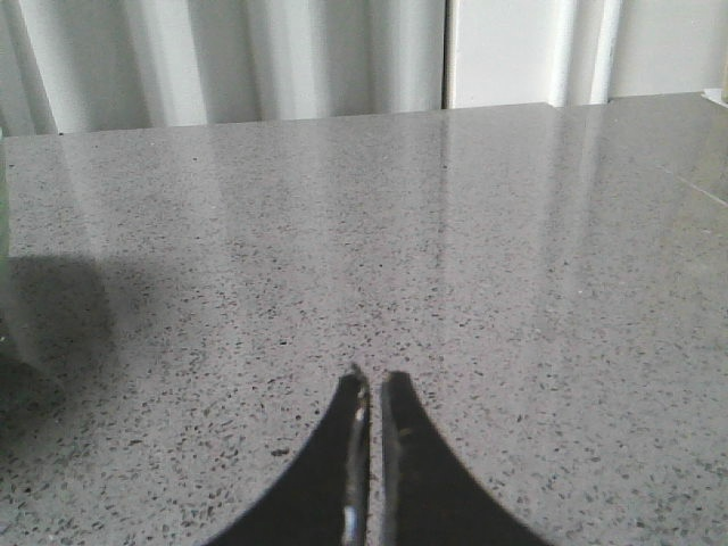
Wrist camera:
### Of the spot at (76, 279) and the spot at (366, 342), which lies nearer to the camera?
the spot at (366, 342)

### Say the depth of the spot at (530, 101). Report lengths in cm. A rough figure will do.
65 centimeters or so.

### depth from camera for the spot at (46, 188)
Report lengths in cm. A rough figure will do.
Roughly 46 centimeters from the viewpoint.

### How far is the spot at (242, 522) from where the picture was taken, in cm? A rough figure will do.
Looks like 7 centimeters.

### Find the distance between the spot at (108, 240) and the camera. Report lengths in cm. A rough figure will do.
36 centimeters, roughly.

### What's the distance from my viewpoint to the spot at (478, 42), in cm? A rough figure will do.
It's roughly 62 centimeters from the lens.

